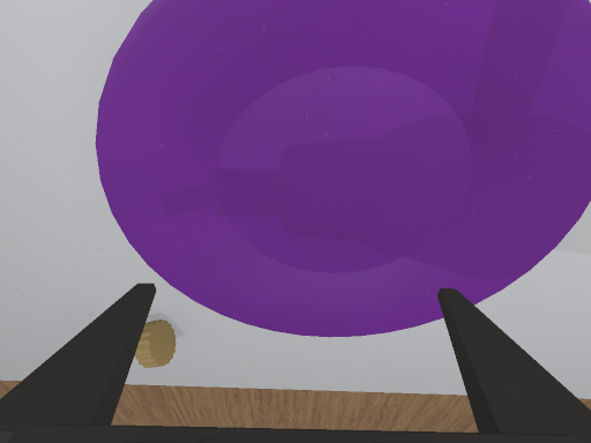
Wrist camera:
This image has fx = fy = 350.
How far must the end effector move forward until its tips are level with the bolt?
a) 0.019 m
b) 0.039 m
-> b)
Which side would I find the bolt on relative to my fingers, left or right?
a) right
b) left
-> b)
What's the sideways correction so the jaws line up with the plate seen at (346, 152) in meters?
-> Right by 0.020 m
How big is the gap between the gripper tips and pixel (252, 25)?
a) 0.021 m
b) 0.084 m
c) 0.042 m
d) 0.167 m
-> b)
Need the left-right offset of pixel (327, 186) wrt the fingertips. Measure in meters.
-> Right by 0.013 m
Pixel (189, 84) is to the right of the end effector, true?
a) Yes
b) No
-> b)
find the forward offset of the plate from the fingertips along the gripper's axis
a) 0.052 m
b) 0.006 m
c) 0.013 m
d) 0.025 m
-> a)
